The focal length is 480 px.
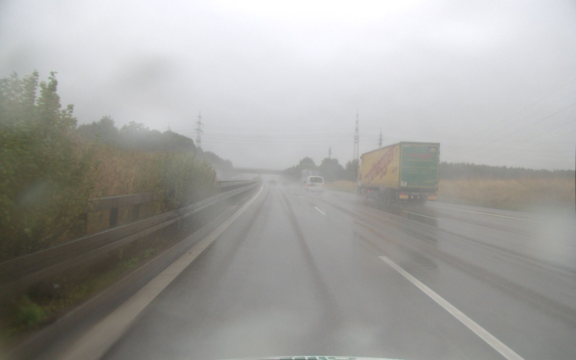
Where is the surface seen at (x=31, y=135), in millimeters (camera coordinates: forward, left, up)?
(4286, 2316, 347)

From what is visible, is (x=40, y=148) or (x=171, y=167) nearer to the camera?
(x=40, y=148)

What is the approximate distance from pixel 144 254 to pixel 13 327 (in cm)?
411

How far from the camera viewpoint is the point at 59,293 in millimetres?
5476

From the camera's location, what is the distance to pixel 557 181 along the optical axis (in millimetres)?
34237

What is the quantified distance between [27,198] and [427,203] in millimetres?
27680

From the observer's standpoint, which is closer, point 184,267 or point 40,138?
point 40,138

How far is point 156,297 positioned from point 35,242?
2006 millimetres

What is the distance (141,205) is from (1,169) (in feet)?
20.4

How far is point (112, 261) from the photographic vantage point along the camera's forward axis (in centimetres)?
739

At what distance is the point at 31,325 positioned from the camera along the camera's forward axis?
439 centimetres

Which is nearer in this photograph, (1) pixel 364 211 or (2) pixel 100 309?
(2) pixel 100 309

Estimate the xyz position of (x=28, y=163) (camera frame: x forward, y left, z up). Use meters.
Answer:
(4.01, 2.18, 0.11)

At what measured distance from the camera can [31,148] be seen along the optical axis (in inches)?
152

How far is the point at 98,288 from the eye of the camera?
6.07m

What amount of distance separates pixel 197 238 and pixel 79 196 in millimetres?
6467

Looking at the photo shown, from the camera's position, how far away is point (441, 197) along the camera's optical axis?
2987 cm

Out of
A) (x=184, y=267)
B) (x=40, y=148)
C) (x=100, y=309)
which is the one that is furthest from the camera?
(x=184, y=267)

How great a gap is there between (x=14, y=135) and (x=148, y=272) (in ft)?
12.5

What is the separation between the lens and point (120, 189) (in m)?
9.67

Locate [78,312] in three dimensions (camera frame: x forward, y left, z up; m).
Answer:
(4.83, 2.14, -1.29)

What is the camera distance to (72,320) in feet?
15.8

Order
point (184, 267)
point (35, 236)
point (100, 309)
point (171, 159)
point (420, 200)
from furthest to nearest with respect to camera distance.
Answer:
point (420, 200)
point (171, 159)
point (184, 267)
point (100, 309)
point (35, 236)
